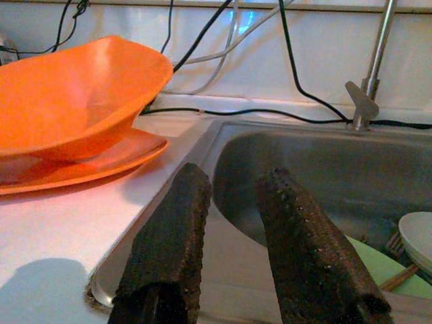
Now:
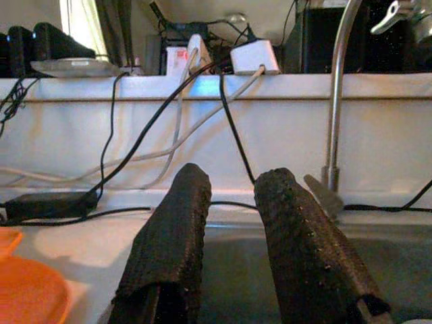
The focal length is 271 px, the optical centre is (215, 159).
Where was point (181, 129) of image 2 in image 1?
[234, 35]
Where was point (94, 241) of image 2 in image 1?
[159, 125]
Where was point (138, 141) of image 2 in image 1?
[197, 41]
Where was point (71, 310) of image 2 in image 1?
[161, 153]
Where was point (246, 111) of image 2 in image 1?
[296, 20]
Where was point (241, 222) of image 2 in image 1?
[281, 123]
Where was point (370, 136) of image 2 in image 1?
[416, 53]
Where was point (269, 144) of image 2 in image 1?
[314, 55]
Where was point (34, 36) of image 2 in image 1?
out of view
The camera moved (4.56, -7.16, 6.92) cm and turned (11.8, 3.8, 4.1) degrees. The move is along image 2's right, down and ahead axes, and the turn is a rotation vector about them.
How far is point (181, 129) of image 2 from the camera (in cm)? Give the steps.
Match in image 1: (234, 35)
Lens distortion: small
Without the rotation = (234, 35) rotated by (-11.8, -3.8, -4.1) degrees = (209, 97)
Shift in y = 97 - 129 = -32 px
Pixels from centre = 97 - 159 = -62 px
Depth = (focal length * move down - pixels from centre * move ahead) / shift = (271 * (-7.16) - (-62) * 6.92) / (-32) = (-1940.36 - (-429.04)) / (-32) = -1511.32 / (-32) = 47.2 cm
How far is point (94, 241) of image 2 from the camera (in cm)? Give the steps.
Match in image 1: (159, 125)
Lens distortion: small
Without the rotation = (159, 125) rotated by (-11.8, -3.8, -4.1) degrees = (140, 186)
Shift in y = 186 - 241 = -55 px
Pixels from centre = 186 - 159 = 27 px
Depth = (focal length * move down - pixels from centre * move ahead) / shift = (271 * (-7.16) - 27 * 6.92) / (-55) = (-1940.36 - 186.84) / (-55) = -2127.2 / (-55) = 38.7 cm
